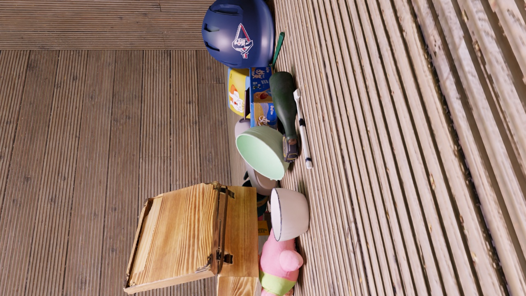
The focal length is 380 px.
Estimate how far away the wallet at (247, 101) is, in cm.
116.9
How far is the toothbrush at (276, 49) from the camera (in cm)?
102.9
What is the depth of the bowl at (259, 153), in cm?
93.2
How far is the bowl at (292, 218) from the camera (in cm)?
81.5
